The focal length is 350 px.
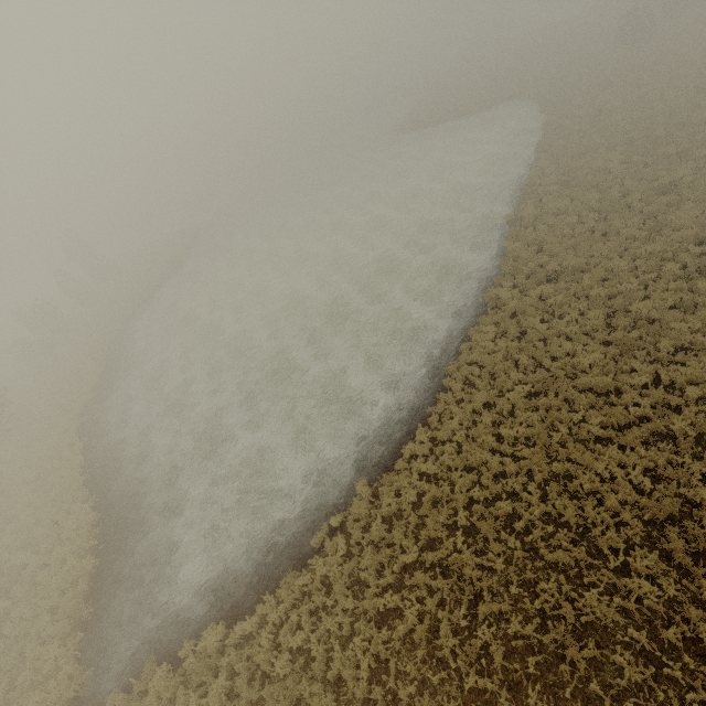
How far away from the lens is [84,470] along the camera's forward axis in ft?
66.5

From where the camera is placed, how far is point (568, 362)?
12.9 meters

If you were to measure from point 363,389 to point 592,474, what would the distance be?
366 inches

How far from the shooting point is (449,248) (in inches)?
888

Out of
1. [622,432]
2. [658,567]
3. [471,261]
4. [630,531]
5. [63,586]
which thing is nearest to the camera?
[658,567]

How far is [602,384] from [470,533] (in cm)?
640

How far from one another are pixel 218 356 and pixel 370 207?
20.3 m

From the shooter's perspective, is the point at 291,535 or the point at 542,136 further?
the point at 542,136

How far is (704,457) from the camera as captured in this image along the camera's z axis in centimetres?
934

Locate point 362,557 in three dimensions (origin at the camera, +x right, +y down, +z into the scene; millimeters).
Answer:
(291, 6354, 10961)

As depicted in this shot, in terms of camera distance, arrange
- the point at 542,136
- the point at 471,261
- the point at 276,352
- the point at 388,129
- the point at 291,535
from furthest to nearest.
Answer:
the point at 388,129 → the point at 542,136 → the point at 276,352 → the point at 471,261 → the point at 291,535

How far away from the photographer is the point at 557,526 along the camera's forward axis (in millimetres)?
9594

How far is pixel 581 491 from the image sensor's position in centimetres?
982

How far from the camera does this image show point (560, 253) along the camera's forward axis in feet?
53.6

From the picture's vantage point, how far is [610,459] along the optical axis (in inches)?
393

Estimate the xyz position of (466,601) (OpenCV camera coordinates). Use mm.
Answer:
(2903, 6386, 9062)

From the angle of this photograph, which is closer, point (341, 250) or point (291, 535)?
point (291, 535)

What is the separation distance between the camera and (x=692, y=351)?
37.9 ft

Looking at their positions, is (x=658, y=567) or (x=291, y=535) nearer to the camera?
(x=658, y=567)

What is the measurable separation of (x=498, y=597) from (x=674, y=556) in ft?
13.6
